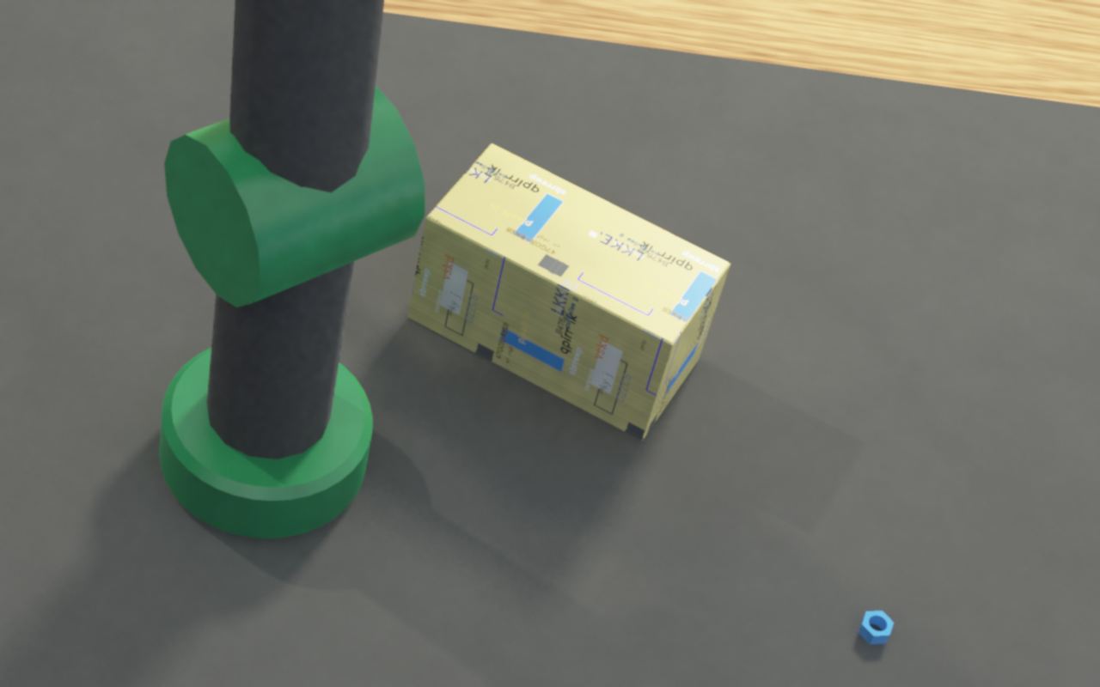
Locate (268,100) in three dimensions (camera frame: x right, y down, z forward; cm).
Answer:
(-10.1, -8.7, 80.1)

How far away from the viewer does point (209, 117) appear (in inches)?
44.39

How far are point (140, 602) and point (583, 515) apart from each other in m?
0.201

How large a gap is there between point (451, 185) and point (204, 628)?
295 millimetres

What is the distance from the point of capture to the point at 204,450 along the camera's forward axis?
0.945 metres

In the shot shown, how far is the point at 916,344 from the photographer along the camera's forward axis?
1.106 metres

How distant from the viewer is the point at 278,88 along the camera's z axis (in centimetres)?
79.5

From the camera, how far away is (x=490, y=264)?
3.309ft

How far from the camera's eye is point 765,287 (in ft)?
3.657

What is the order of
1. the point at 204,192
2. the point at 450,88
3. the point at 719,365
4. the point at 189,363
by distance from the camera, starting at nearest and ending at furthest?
1. the point at 204,192
2. the point at 189,363
3. the point at 719,365
4. the point at 450,88

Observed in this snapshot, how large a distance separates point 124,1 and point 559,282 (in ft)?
1.073

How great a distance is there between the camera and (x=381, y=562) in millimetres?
965

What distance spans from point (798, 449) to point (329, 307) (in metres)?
0.267

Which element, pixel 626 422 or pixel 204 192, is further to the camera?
pixel 626 422

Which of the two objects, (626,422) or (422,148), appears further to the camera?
(422,148)

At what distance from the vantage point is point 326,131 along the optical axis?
812 mm

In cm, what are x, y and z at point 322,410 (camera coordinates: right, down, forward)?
(-9.6, 2.9, 94.3)
